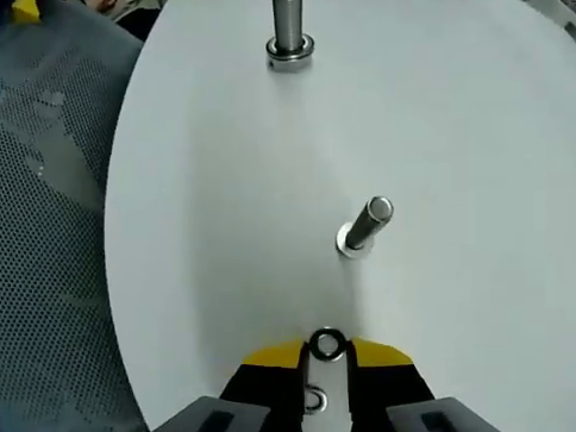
Query: What distance is the white table at x=490, y=160 from the camera at? Reply in plain English.
Result: The distance from the camera to the white table at x=490, y=160 is 0.146 metres.
Query: Where along the depth axis is the washer at x=327, y=345, counting from the camera? Reply in plain English.
Result: In camera coordinates, the washer at x=327, y=345 has a depth of 0.121 metres.
Query: Find how much deeper the point at x=409, y=208 is than the thin stud at x=364, y=224 in this image. Reply in plain English.
Result: Behind the thin stud at x=364, y=224, at a greater camera distance, sits the point at x=409, y=208, by 0.052 metres.
Query: checking depth order, the point at x=219, y=68 or the thicker stud at x=287, y=24 nearer the camera? Reply in plain English.
Result: Depth-wise, of the point at x=219, y=68 and the thicker stud at x=287, y=24, the nearer is the thicker stud at x=287, y=24.
